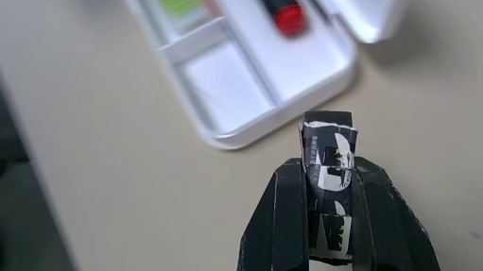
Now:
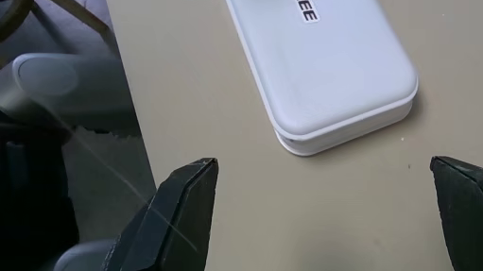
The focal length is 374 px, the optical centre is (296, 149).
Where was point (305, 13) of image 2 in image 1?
moved
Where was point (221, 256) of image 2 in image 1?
out of view
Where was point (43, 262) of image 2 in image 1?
out of view
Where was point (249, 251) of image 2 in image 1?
out of view
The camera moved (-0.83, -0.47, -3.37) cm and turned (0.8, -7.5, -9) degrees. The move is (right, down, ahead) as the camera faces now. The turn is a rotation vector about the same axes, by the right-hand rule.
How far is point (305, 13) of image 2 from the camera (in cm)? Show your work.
Same point in image 1: it moved, so can't triangulate
Estimated depth: about 22.8 cm
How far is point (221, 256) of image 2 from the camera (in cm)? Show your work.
Same point in image 1: out of view, so can't triangulate
Estimated depth: about 21.4 cm
